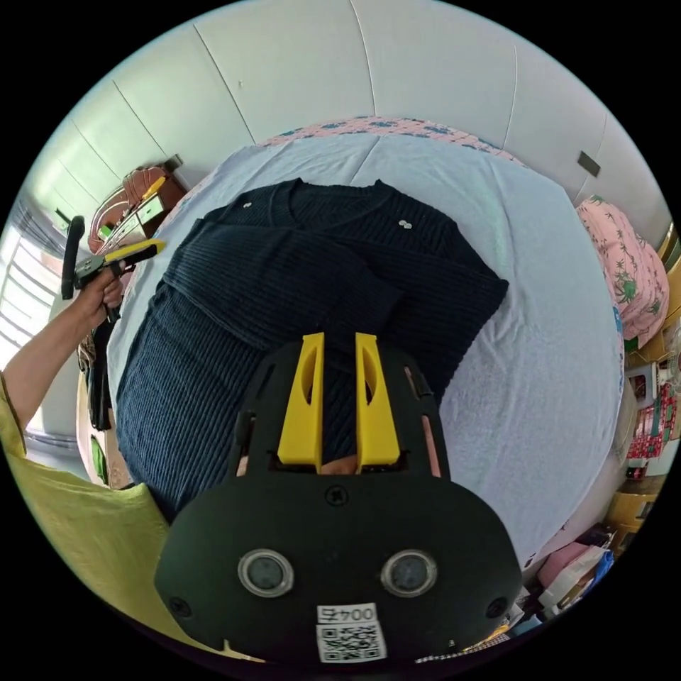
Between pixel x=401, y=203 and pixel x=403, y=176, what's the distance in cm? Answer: 12.8 cm
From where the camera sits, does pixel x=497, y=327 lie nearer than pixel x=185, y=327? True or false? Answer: true
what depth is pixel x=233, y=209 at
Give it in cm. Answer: 36.0 cm
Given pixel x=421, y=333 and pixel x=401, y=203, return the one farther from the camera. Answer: pixel x=401, y=203
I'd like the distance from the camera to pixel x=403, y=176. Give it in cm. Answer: 31.1 cm
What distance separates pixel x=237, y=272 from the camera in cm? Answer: 27.2 cm
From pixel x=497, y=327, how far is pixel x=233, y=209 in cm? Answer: 56.3 cm
